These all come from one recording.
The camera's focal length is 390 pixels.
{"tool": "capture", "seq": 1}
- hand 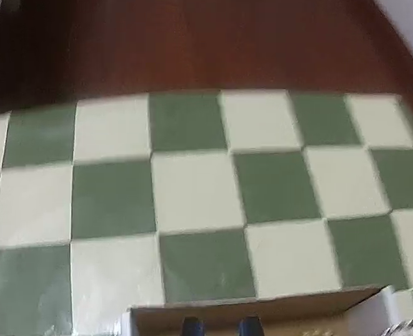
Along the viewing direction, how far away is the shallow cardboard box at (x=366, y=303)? Estimated at 25.8 centimeters.
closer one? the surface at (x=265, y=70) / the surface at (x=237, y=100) The surface at (x=237, y=100) sits closer.
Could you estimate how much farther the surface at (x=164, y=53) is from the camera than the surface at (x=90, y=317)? Around 84.6 centimeters, I think.
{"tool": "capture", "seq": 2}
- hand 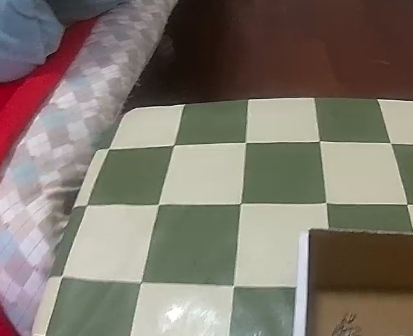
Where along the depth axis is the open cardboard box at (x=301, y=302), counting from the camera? That's 19.4 centimeters.
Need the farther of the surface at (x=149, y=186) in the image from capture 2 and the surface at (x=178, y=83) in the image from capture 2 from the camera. I think the surface at (x=178, y=83) in the image from capture 2.
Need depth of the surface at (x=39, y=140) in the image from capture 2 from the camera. The surface at (x=39, y=140) in the image from capture 2 sits about 43.2 centimeters away.
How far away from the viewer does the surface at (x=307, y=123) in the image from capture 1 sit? Roughly 40.7 centimeters from the viewpoint.
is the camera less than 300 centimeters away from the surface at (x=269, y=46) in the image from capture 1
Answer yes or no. yes
